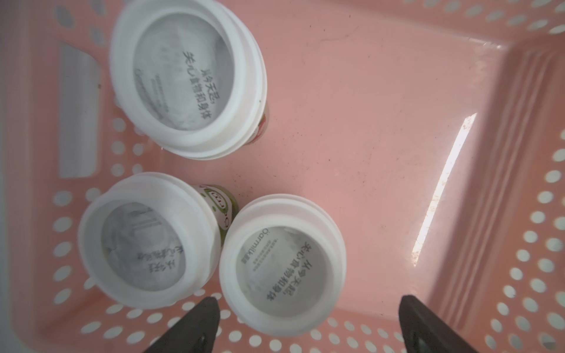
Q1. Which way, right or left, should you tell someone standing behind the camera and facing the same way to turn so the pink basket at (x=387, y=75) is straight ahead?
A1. Right

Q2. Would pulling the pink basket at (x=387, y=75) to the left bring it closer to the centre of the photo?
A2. Yes

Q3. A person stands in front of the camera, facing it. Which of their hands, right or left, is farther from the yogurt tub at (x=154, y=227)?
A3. Left

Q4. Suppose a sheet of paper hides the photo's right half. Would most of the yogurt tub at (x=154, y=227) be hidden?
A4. No

